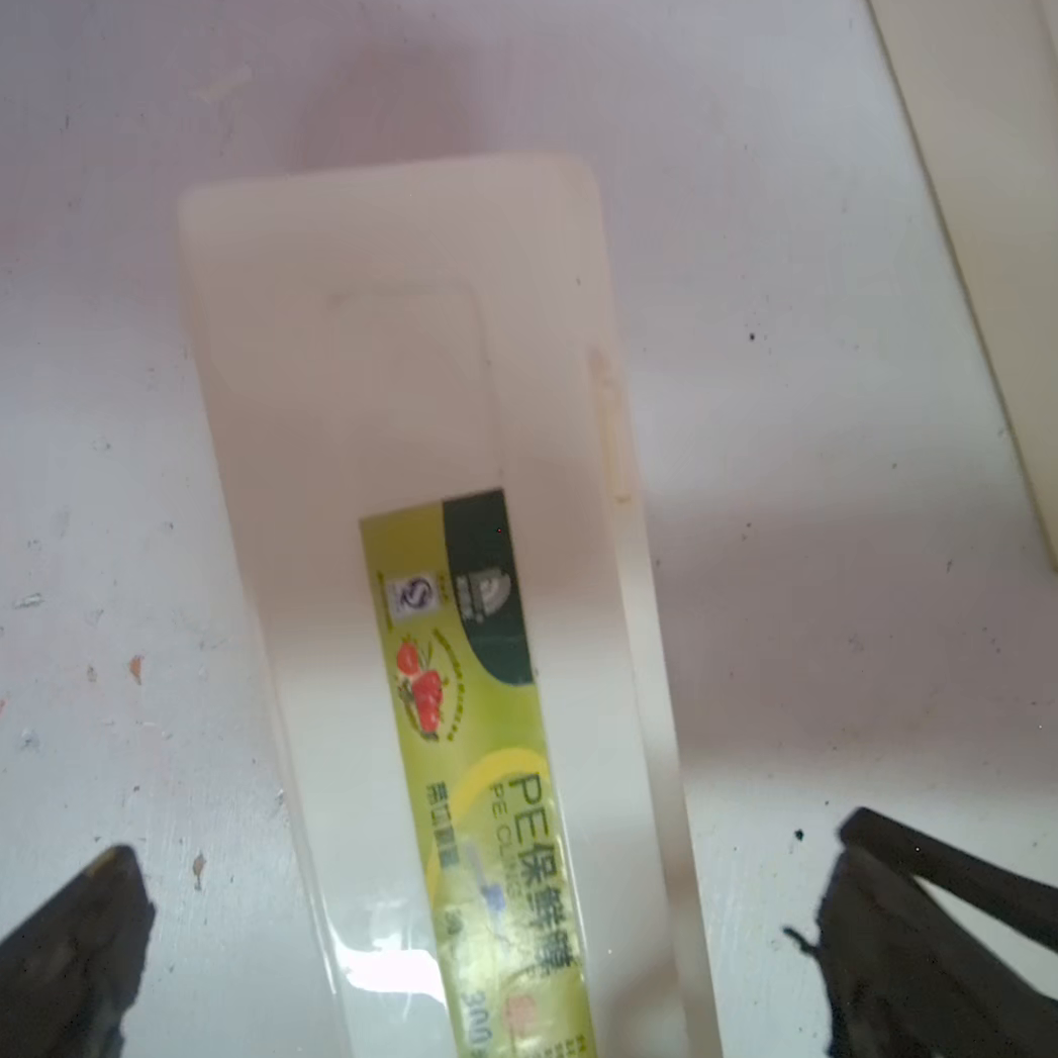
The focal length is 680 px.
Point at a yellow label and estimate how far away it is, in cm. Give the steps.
Location: (465, 708)
Opposite edges: (415, 829), (555, 803)
Size in the image = √((555 - 415)² + (829 - 803)²) = 142 px
True size ≈ 3.1 cm
Depth = focal length × true size / size in the image = 680 × 3.1 / 142 = 14.8 cm
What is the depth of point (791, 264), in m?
0.243
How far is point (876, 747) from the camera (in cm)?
26.5
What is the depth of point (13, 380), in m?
0.191
